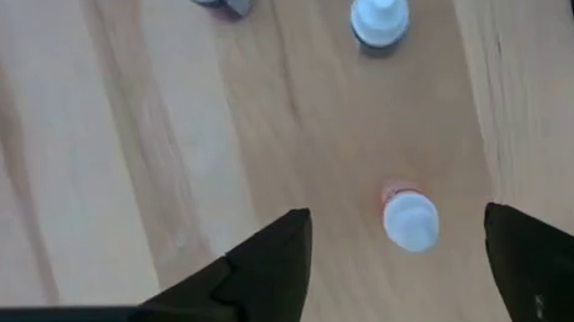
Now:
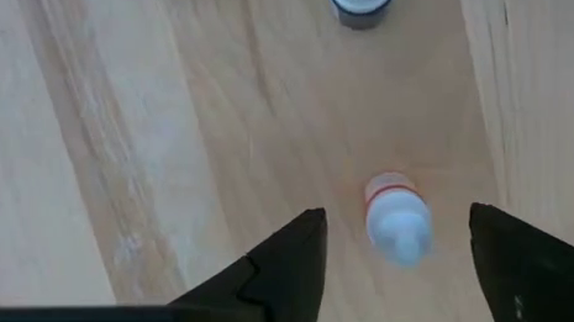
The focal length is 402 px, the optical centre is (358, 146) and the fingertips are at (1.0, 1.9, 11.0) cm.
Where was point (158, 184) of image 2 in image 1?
[201, 191]
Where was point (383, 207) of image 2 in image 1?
[398, 206]
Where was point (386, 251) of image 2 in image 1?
[401, 244]
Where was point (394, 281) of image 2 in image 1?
[406, 272]
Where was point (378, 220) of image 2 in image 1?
[393, 217]
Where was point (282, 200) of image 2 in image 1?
[307, 202]
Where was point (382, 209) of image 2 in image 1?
[396, 208]
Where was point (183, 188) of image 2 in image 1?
[223, 194]
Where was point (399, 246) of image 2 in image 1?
[411, 240]
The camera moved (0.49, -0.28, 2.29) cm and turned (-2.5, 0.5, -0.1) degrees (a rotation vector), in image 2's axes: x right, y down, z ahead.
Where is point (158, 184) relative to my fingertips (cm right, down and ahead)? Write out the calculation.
In image 1: (201, 191)
Lens distortion: small
Corrected for the turn = (201, 191) rotated by (2.5, -0.5, 0.1) degrees = (198, 173)
Disparity in x = 198 - 158 = 40 px
Pixels from centre = 198 - 358 = -160 px
Depth = (focal length * move right - pixels from centre * move ahead) / disparity = (402 * 0.49 - (-160) * 2.29) / 40 = (196.98 - (-366.4)) / 40 = 563.38 / 40 = 14.1 cm
Right of the camera = (x - centre x) * depth / focal length = (158 - 358) * 14.1 / 402 = -7.0 cm
Down from the camera = (y - centre y) * depth / focal length = (184 - 146) * 14.1 / 402 = 1.3 cm
Offset = (right, down, depth) - fingertips = (-7.0, 1.3, 14.1) - (1.0, 1.9, 11.0) = (-8.0, -0.6, 3.1) cm
Would the fingertips close on that exact spot? no
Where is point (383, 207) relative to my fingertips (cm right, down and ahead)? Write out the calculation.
In image 1: (398, 206)
Lens distortion: small
Corrected for the turn = (398, 206) rotated by (2.5, -0.5, 0.1) degrees = (394, 188)
Disparity in y = 188 - 207 = -19 px
Pixels from centre = 188 - 146 = 42 px
Depth = (focal length * move down - pixels from centre * move ahead) / disparity = (402 * (-0.28) - 42 * 2.29) / (-19) = (-112.56 - 96.18) / (-19) = -208.74 / (-19) = 11.0 cm
Right of the camera = (x - centre x) * depth / focal length = (383 - 358) * 11.0 / 402 = 0.7 cm
Down from the camera = (y - centre y) * depth / focal length = (207 - 146) * 11.0 / 402 = 1.7 cm
Offset = (right, down, depth) - fingertips = (0.7, 1.7, 11.0) - (1.0, 1.9, 11.0) = (-0.3, -0.2, 0.0) cm
Would the fingertips close on that exact spot? yes
